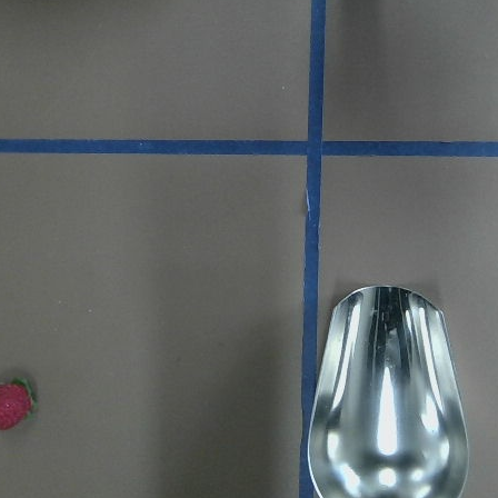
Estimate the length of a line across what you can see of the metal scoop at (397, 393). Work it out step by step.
True size ≈ 9.2 cm
Opposite edges: (316, 393), (458, 393)
Size in the image = 458 − 316 = 142 px
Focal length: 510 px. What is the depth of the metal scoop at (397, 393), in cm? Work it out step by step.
Depth = focal length × true size / size in the image = 510 × 9.2 / 142 = 33.0 cm
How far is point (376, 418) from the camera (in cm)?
32.7
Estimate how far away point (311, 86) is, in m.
0.355
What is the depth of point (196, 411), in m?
0.361
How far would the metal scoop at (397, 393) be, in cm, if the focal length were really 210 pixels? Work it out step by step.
Depth = focal length × true size / size in the image = 210 × 9.2 / 142 = 13.6 cm
